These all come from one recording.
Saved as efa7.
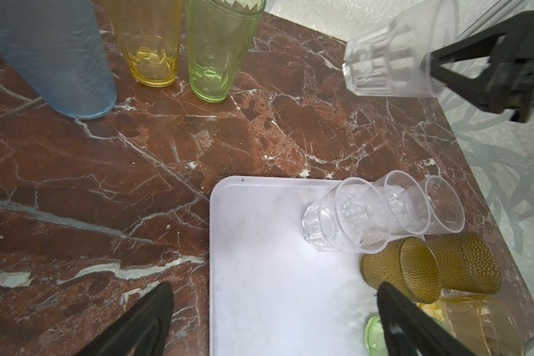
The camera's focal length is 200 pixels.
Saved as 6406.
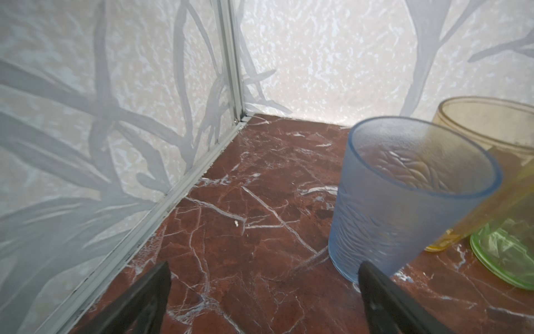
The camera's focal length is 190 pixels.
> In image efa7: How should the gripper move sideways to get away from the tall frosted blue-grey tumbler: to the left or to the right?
right
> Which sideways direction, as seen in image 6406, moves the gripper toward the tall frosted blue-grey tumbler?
right
